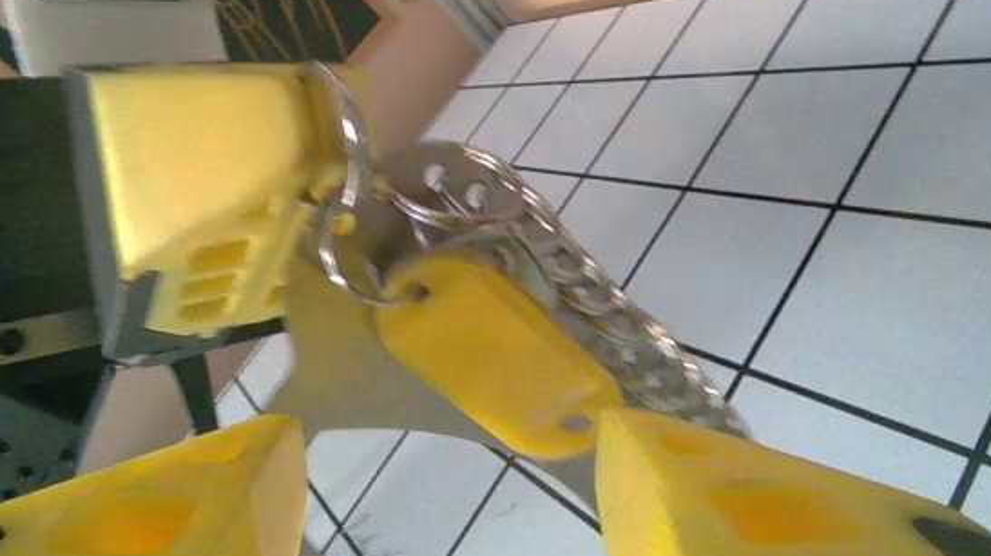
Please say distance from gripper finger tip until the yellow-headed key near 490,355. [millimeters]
32 mm
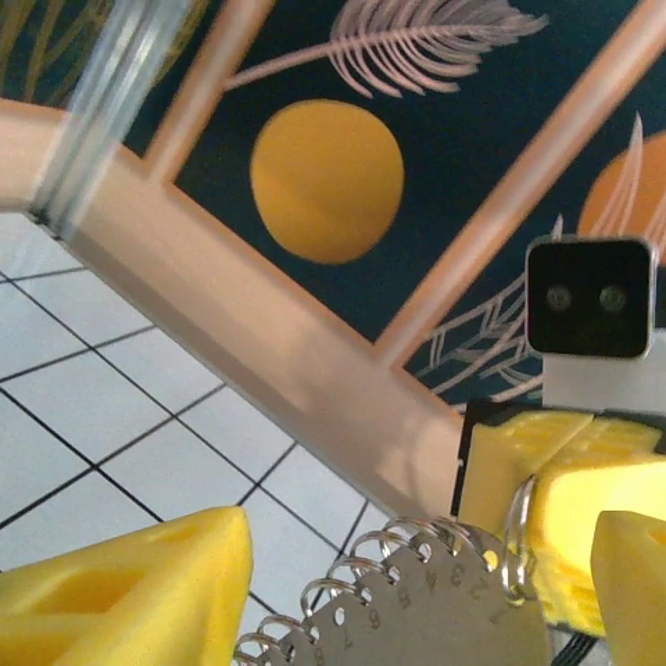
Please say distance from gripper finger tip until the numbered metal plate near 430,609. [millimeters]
22 mm
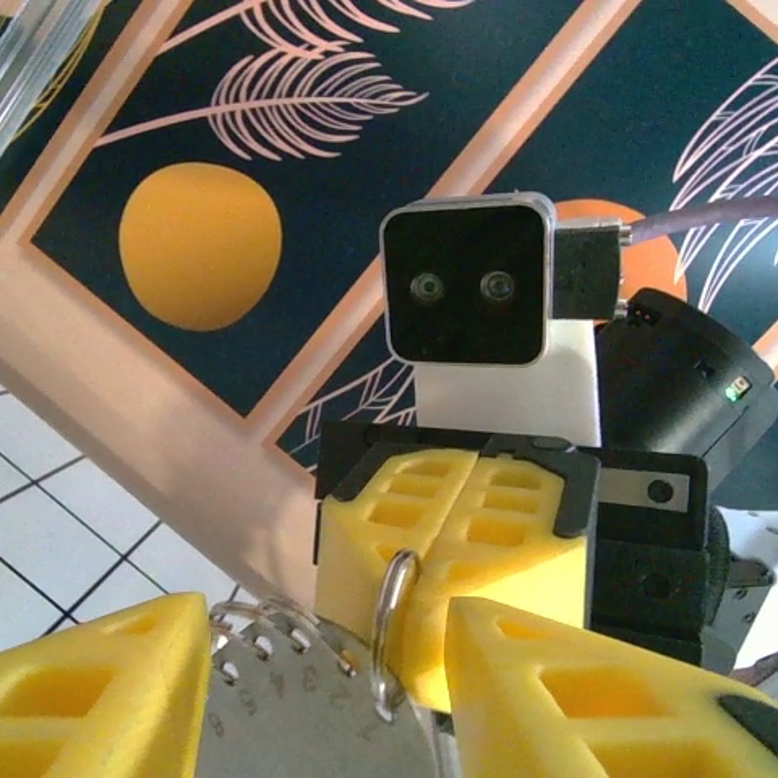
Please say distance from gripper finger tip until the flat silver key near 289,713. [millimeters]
16 mm
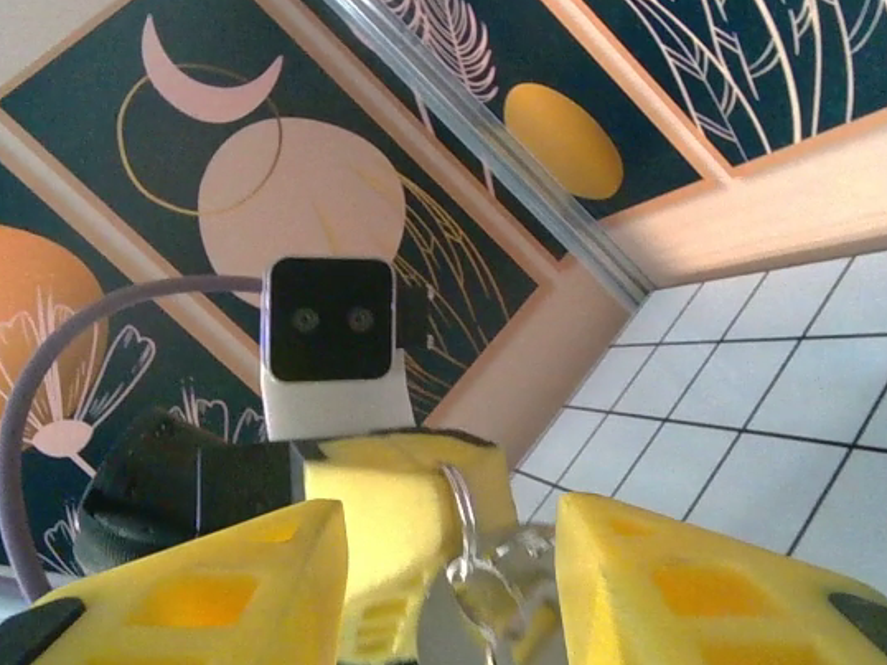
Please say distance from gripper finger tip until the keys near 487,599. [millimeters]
59 mm
